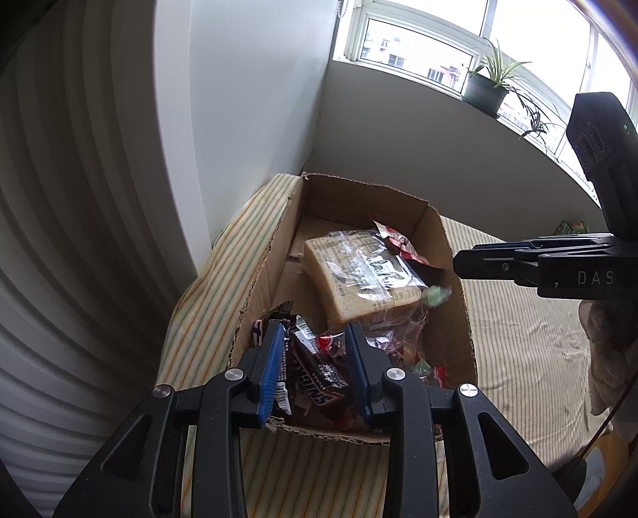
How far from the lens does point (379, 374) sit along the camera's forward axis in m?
0.078

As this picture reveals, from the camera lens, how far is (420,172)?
73.1cm

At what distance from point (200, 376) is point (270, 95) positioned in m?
0.340

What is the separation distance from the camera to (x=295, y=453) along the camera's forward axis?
0.473 ft

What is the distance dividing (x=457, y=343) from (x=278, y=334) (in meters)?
0.155

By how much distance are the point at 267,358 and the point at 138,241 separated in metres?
0.200

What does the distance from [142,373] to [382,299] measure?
39.7 centimetres

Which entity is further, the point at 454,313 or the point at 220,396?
the point at 454,313

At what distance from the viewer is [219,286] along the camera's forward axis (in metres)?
0.230

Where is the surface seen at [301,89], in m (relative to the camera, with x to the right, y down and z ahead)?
(-0.025, -0.354, 0.402)

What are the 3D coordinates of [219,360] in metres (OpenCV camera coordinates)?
(-0.080, 0.080, 0.184)

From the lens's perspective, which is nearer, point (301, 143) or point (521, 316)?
point (521, 316)

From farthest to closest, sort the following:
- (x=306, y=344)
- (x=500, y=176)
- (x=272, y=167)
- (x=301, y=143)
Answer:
(x=500, y=176) → (x=301, y=143) → (x=272, y=167) → (x=306, y=344)

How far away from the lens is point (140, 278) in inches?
10.46

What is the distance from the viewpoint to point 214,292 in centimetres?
22.4

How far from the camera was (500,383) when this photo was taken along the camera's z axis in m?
0.193

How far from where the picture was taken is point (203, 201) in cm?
20.7

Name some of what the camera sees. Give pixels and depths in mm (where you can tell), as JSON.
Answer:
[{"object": "potted plant", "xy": [484, 92], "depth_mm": 475}, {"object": "green packet", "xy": [574, 227]}, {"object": "open cardboard box", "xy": [359, 191], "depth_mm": 288}, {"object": "wrapped cake slab", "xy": [359, 274], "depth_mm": 202}]
